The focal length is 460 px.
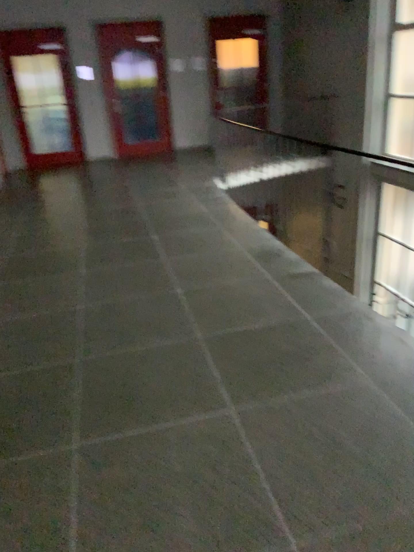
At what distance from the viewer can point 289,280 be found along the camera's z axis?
3.34m

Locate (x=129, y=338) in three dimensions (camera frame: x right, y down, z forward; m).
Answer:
(-0.45, 0.40, 2.71)

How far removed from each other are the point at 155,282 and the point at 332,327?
54.1 inches

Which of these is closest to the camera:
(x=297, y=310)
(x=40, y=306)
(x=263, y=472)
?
(x=263, y=472)

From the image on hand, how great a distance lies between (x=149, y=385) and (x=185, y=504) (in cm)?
73

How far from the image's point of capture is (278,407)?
206cm

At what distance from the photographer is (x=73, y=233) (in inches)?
186

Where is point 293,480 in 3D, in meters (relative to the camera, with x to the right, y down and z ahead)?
(0.32, 0.77, 1.69)

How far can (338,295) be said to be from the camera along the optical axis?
10.0 feet

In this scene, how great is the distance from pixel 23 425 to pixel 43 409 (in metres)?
0.11

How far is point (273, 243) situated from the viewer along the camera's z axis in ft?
13.4

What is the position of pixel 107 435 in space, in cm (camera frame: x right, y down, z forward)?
(-42, 71, 196)

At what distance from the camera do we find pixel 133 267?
3.75m

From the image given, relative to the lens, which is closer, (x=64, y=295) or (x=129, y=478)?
(x=129, y=478)

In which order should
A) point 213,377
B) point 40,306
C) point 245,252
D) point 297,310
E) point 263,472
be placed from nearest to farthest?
point 263,472
point 213,377
point 297,310
point 40,306
point 245,252

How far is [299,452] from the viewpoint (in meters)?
1.81

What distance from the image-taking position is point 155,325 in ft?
9.31

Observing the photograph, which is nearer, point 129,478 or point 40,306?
point 129,478

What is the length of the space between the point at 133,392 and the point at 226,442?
1.86ft

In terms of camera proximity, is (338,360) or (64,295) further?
(64,295)

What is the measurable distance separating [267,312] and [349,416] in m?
1.02

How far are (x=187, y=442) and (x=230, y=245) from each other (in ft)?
7.87

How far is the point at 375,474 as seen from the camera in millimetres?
1685
